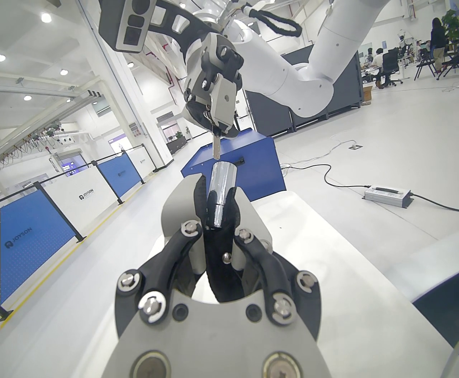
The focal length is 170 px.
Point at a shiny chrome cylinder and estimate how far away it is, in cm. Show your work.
Pixel: (223, 171)
Edge pixels: (216, 227), (225, 161)
Size in the image = √((225 − 216)² + (227 − 161)²) = 67 px
Physical size ≈ 4.7 cm
Distance from the camera = focal length × physical size / size in the image = 170 × 4.7 / 67 = 11.9 cm
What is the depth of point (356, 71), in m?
3.511
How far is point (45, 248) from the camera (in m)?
2.479
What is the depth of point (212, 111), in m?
0.157
